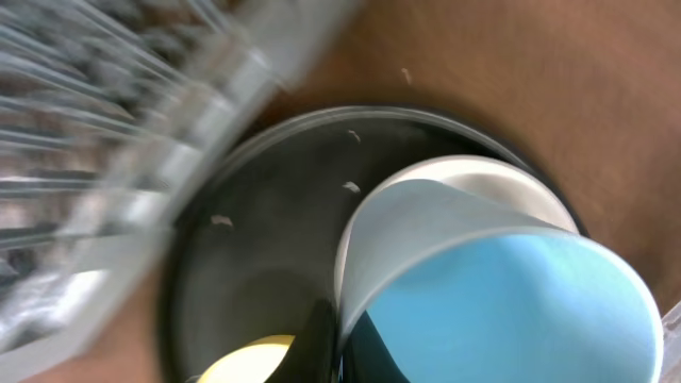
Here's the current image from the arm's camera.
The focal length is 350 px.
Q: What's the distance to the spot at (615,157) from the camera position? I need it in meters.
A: It's roughly 0.282 meters from the lens.
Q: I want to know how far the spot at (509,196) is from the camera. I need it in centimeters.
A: About 27.1 centimeters from the camera.
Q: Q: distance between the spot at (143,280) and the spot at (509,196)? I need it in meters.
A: Just about 0.322 meters.
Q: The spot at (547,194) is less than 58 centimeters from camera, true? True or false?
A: true
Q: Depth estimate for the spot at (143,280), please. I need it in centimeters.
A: 31.0 centimeters or so.
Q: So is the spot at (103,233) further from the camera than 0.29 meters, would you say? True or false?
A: false
